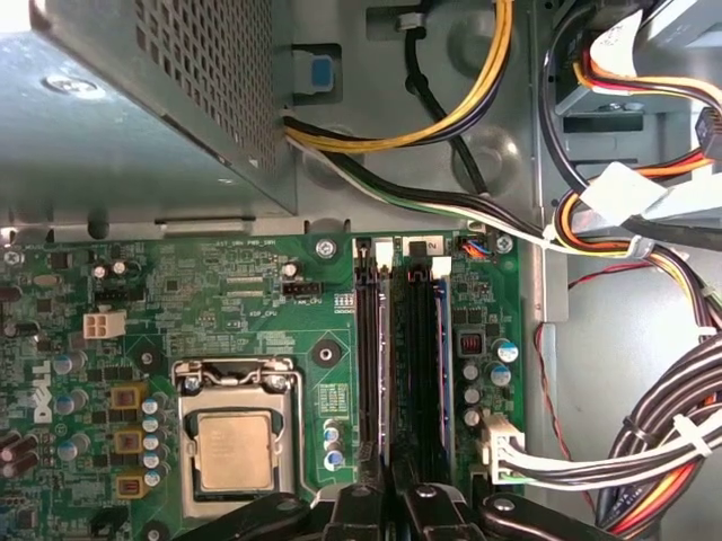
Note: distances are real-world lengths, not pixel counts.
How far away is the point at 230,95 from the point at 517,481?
6.15 inches

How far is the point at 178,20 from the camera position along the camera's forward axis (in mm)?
77

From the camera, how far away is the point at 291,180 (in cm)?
18.5

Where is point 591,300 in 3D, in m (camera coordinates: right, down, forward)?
(0.103, 0.011, 0.198)

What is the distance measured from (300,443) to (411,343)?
6.3cm

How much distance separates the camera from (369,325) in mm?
178

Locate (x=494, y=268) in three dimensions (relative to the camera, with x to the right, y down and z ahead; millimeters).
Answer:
(56, -3, 184)

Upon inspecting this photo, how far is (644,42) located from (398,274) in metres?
0.104

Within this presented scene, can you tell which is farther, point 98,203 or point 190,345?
point 190,345

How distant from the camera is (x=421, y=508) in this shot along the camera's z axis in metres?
0.099

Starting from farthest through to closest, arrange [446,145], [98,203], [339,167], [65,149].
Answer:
1. [446,145]
2. [339,167]
3. [98,203]
4. [65,149]

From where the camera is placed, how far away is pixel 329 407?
0.186 m

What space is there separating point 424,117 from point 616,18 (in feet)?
0.272

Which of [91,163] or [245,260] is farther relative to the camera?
[245,260]

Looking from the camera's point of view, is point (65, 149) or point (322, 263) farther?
point (322, 263)

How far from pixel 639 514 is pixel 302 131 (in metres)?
0.168

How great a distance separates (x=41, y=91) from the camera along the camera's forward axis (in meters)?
0.058

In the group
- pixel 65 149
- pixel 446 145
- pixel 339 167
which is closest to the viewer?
pixel 65 149

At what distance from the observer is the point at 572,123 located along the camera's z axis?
7.40 inches

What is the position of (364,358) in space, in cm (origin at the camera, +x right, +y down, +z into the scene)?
(0.2, 3.3, 17.8)

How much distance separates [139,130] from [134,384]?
14.0cm

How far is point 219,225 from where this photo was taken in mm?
191

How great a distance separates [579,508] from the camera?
0.198 metres
